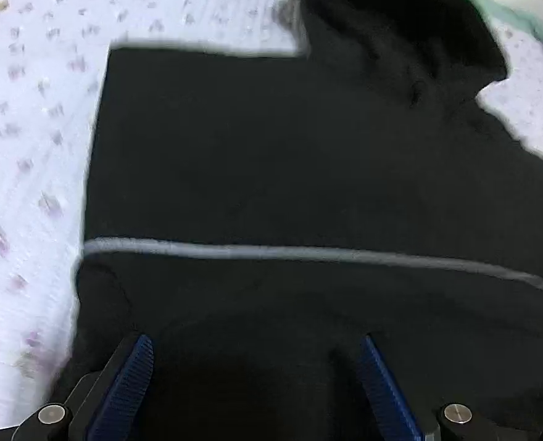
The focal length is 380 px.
Q: Pick the nearer of the spot at (x=86, y=335) and the spot at (x=211, y=192).
A. the spot at (x=86, y=335)
B. the spot at (x=211, y=192)
A: A.
Q: Pick the nearer of the spot at (x=126, y=205) and the spot at (x=113, y=124).
A. the spot at (x=113, y=124)
B. the spot at (x=126, y=205)
A: B.
Q: What distance is the spot at (x=18, y=190) from the camera at?
A. 0.196 meters
B. 0.401 meters
A: A.
Q: Please determine how far apart the spot at (x=18, y=190) and the spot at (x=126, y=205) are.
A. 0.050 meters
B. 0.096 meters
A: B.
